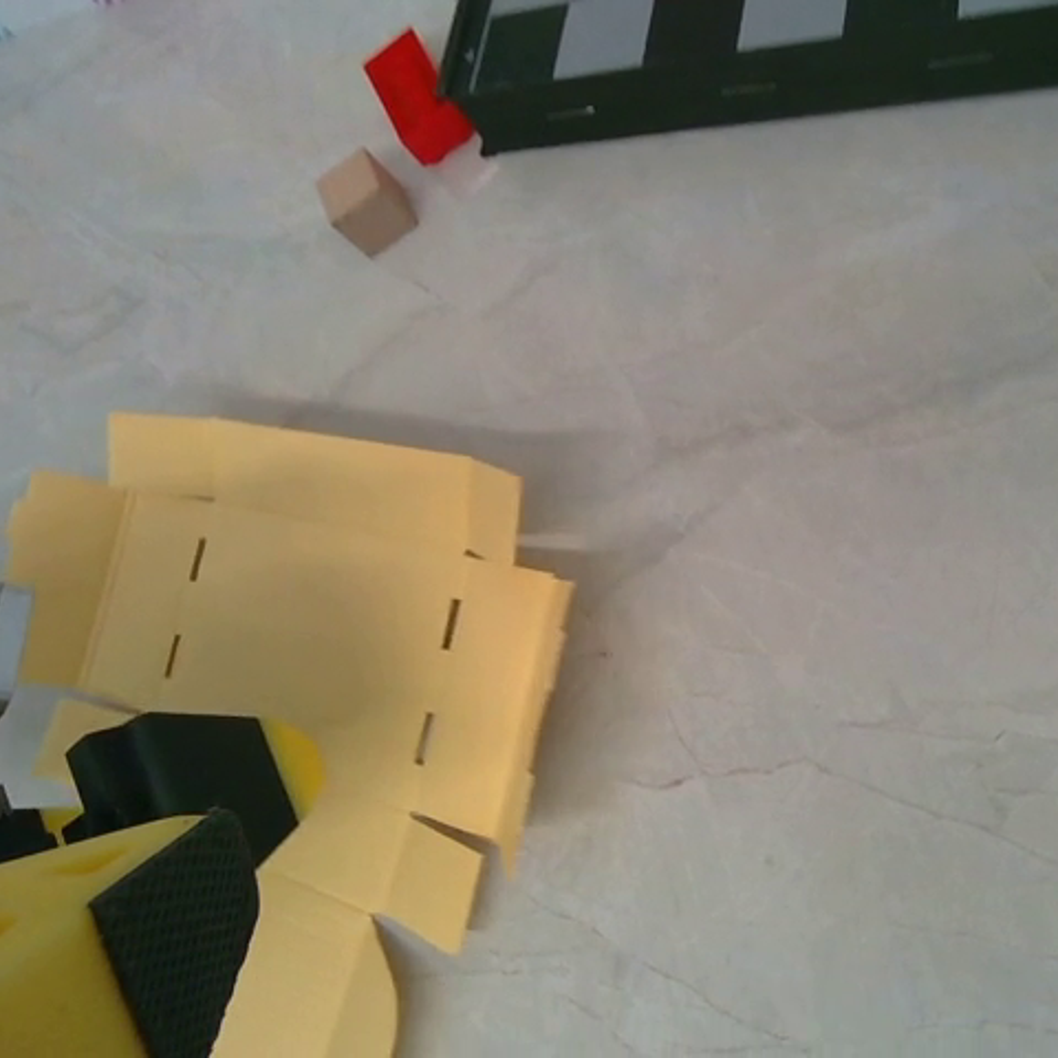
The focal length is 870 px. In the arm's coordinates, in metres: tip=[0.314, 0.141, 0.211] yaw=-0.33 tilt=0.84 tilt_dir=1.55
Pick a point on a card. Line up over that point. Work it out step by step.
Card: pixel (314, 618)
Spot straight below the gripper: (879, 837)
Error right in the image ≈ -0.214 m
Error up in the image ≈ 0.086 m
Image right, in the arm's axes = (cos(yaw), sin(yaw)) = (cos(-0.33), sin(-0.33)) = (0.946, -0.324)
Image up, in the arm's axes = (-sin(yaw), cos(yaw)) = (0.324, 0.946)
Move = error right × image right + error up × image up = -0.214 × (0.946, -0.324) + 0.086 × (0.324, 0.946) = (-0.175, 0.151) m
Target = tip + move = (0.314, 0.141) + (-0.175, 0.151) = (0.139, 0.292) m
Distance to move = √((-0.175)² + 0.151²) = 0.231 m
Lined up before the move (within 0.02 m)? 0.231 ≥ 0.02, so no
